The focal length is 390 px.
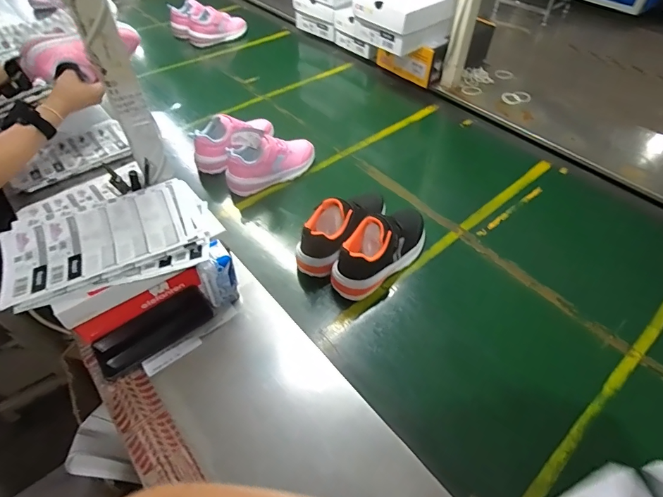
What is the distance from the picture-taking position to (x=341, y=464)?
0.501 meters

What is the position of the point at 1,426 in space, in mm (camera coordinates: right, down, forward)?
(-945, 511, 1182)

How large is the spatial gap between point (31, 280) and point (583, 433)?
782 mm

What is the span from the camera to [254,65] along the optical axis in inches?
55.24

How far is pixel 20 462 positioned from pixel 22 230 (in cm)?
94.6

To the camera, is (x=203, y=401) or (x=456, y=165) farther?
(x=456, y=165)

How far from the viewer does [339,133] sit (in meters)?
1.199

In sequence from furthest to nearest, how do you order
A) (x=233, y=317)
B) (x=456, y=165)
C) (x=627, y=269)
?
(x=456, y=165) → (x=627, y=269) → (x=233, y=317)

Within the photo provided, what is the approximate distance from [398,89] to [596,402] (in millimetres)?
962

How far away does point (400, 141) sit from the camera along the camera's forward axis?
123.3 centimetres

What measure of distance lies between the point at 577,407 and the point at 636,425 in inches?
3.02

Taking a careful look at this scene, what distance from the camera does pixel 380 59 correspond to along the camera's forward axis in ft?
3.877

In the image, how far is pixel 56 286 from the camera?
539 millimetres

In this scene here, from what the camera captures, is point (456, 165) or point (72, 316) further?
point (456, 165)

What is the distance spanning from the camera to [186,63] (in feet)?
4.199

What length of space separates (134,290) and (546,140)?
38.55 inches

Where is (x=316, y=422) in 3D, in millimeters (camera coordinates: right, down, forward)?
(-19, 229, 527)

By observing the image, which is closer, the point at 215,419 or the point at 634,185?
the point at 215,419

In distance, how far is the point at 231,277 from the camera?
606mm

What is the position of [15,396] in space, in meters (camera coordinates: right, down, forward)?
(-0.908, 0.426, 1.182)

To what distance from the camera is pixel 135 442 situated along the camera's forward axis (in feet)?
1.685

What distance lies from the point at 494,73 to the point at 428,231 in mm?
744

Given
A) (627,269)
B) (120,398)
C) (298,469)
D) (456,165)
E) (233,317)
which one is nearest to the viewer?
(298,469)
